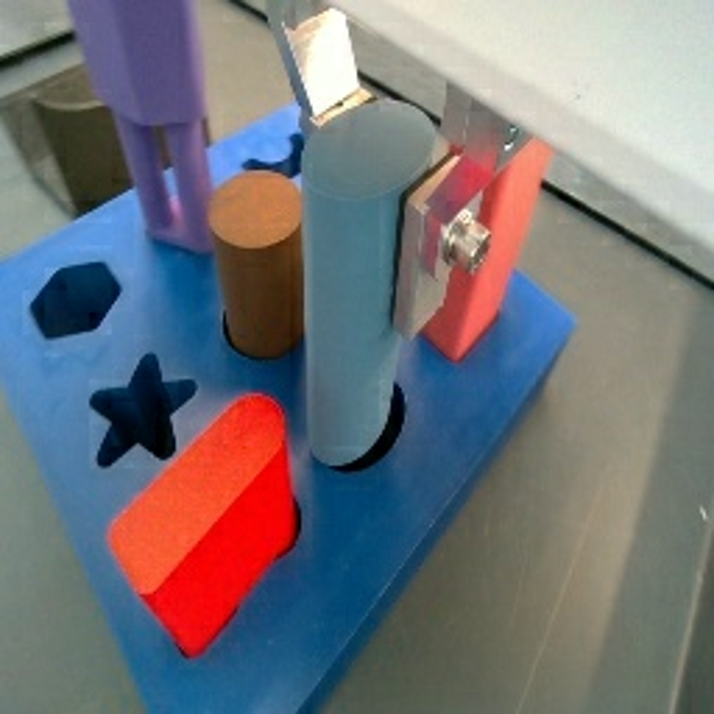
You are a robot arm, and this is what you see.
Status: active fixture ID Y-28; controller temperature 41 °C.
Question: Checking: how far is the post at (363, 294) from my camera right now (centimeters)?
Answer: Roughly 12.7 cm.

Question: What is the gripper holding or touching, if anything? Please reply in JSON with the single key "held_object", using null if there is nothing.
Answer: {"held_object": "grey-blue rounded peg"}

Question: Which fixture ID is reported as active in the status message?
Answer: Y-28

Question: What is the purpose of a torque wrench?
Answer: A torque wrench is used to tighten a fastener to a specified torque.

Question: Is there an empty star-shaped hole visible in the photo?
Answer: Yes, there is.

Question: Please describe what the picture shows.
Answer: The picture shows a blue board with shaped holes, several of which contain coloured pegs, while a metal gripper is positioned around a grey-blue peg.

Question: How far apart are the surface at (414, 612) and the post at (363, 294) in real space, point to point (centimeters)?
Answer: Straight line: 13.1 cm.

